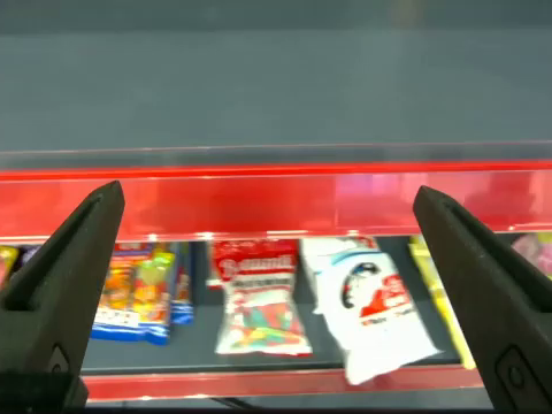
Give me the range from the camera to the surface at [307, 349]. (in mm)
~496 millimeters
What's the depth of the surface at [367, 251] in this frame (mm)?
~522 millimeters
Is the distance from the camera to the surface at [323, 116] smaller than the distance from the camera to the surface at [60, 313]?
no
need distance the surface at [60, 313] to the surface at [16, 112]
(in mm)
~158 millimeters
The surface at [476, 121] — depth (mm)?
~196 millimeters
